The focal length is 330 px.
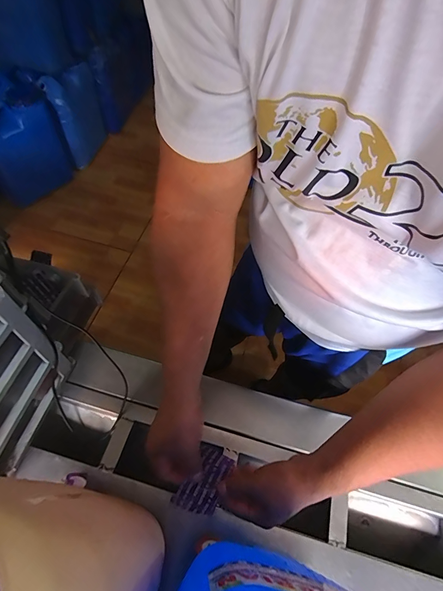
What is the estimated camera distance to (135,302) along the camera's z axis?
139.6cm

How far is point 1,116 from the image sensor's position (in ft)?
4.511

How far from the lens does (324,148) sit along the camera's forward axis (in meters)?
0.226

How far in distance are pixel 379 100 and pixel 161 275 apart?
0.240 meters

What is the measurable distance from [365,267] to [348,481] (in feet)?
0.731

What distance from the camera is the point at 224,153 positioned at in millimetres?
268

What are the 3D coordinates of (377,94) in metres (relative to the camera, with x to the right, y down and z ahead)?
(0.089, -0.115, 0.187)

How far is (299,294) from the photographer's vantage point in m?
0.381

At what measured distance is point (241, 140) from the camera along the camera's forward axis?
0.859 ft

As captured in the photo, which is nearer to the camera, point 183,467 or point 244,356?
point 183,467

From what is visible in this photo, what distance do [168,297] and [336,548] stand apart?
0.429 m

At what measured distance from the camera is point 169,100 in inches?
10.11

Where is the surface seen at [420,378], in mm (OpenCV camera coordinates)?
(195, 81, 320)

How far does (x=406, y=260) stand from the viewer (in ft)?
0.925

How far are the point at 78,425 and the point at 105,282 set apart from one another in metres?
0.937

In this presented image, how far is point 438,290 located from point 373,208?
0.372ft

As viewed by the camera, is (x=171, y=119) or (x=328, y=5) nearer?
(x=328, y=5)

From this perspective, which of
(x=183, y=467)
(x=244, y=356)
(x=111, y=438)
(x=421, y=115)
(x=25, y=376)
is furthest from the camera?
(x=244, y=356)

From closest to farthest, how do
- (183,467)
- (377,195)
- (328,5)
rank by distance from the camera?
(328,5) → (377,195) → (183,467)

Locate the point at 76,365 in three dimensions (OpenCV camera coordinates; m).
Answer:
(-0.255, 0.122, 0.577)

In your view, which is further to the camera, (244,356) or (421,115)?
(244,356)

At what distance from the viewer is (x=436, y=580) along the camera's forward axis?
17.63 inches

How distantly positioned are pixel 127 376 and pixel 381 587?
46.8 centimetres
